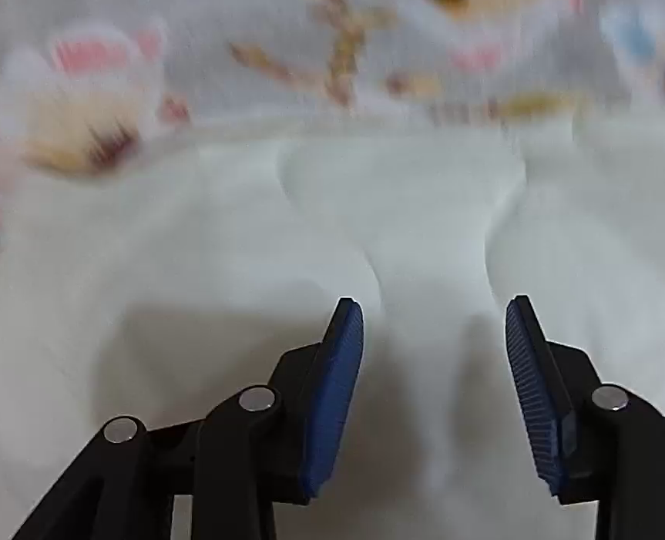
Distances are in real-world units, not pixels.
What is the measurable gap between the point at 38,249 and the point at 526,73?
1.106 feet

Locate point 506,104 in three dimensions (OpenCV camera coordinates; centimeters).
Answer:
(11.4, -10.9, 28.5)

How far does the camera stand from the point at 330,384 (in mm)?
93

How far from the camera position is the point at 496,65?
29.2cm

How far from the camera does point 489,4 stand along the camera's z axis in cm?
30.1

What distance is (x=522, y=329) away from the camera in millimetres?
105

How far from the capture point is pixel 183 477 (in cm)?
7.7

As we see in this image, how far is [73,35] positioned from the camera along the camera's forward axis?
0.966ft

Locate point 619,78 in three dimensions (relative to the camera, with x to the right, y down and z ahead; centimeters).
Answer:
(21.5, -14.1, 28.9)

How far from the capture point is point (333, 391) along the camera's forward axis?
9.4 centimetres

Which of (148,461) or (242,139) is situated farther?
(242,139)

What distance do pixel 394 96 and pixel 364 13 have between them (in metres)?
0.078

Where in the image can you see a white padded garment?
(248, 270)

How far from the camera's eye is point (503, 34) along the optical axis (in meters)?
0.296

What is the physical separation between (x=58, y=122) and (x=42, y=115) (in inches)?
0.67

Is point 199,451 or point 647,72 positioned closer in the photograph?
point 199,451

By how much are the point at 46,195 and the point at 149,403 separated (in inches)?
5.88

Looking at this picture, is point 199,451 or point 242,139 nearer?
point 199,451
